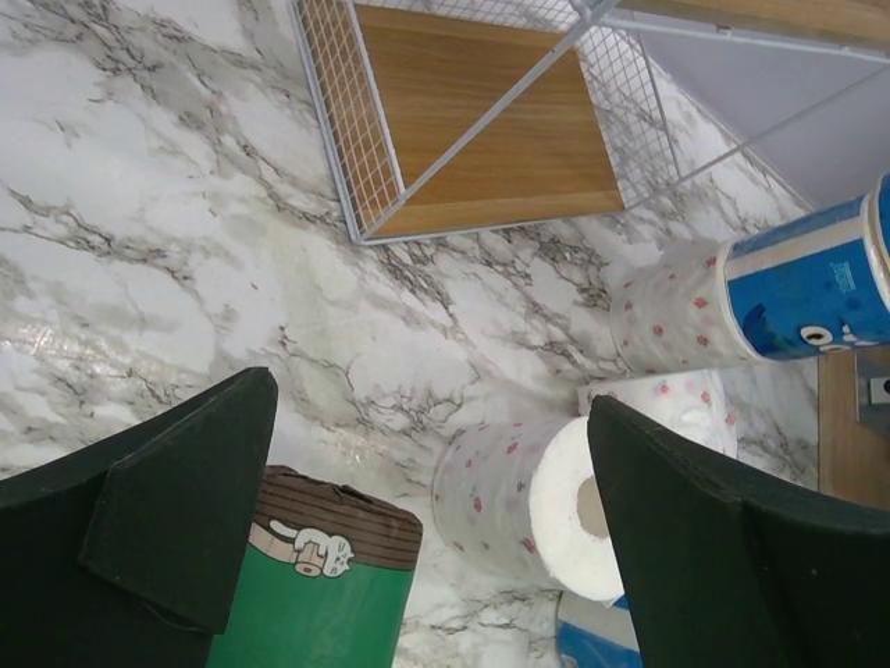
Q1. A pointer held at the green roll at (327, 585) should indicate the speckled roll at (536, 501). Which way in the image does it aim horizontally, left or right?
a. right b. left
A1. a. right

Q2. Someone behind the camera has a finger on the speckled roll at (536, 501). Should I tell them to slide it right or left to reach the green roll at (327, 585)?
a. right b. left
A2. b. left

